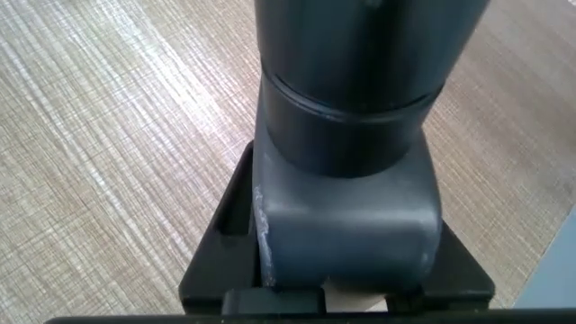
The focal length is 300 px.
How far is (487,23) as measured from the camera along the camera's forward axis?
0.27 m

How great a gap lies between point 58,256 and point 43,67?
0.333 feet

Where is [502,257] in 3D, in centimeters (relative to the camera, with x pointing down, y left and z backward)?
(6.3, -14.1, -19.1)

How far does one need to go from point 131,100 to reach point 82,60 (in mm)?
36

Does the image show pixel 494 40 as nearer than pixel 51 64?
No

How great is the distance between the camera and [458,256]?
78 mm

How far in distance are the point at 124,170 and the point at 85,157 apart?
2.0 centimetres

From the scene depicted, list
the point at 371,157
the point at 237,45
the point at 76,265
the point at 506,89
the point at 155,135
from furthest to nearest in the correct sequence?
the point at 506,89
the point at 237,45
the point at 155,135
the point at 76,265
the point at 371,157

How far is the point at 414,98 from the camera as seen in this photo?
53 mm

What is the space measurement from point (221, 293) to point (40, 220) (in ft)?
0.40

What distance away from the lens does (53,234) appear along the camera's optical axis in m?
0.14

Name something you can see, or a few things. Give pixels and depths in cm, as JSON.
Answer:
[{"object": "dark container", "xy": [351, 216], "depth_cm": 6.4}]

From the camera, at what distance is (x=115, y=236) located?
14.2cm

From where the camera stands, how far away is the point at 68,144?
5.89 inches

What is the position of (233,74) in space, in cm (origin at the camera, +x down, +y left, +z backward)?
(-5.5, 3.4, -18.6)

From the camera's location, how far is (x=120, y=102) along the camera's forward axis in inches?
6.40

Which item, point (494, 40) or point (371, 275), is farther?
point (494, 40)

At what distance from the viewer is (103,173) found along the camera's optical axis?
0.15 metres
